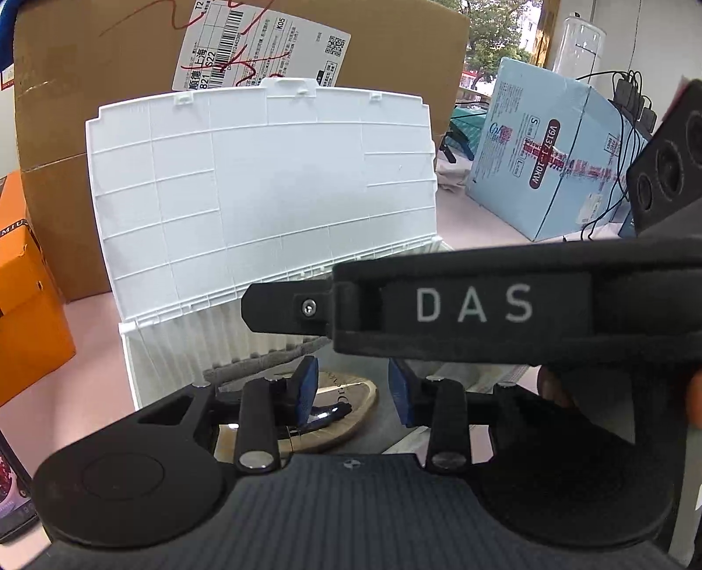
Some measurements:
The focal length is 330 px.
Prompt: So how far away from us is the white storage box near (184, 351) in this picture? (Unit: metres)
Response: 0.153 m

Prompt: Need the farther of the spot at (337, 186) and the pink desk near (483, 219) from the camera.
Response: the pink desk near (483, 219)

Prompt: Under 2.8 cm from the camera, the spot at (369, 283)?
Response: no

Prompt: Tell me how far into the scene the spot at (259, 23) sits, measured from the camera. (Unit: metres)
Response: 0.178 m

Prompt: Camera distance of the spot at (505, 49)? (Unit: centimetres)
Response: 270.9 cm

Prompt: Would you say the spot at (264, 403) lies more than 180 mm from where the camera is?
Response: no

